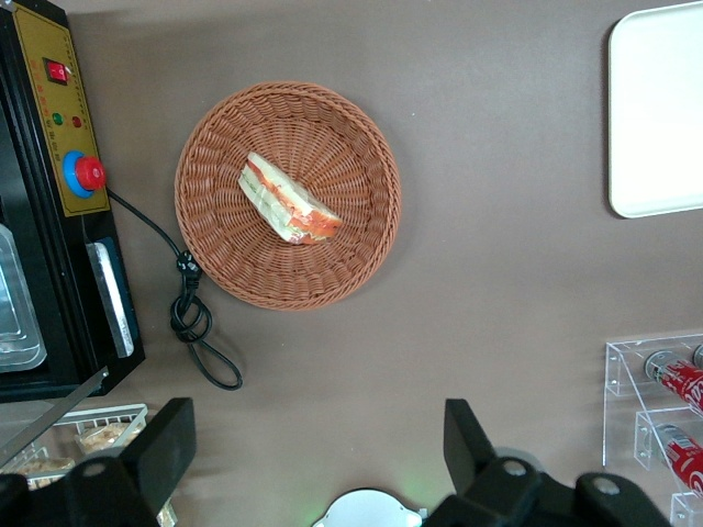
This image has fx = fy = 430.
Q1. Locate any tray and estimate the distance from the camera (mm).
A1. (659, 110), 573 millimeters

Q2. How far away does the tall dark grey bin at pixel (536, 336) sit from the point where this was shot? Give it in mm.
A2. I don't see any tall dark grey bin in this image.

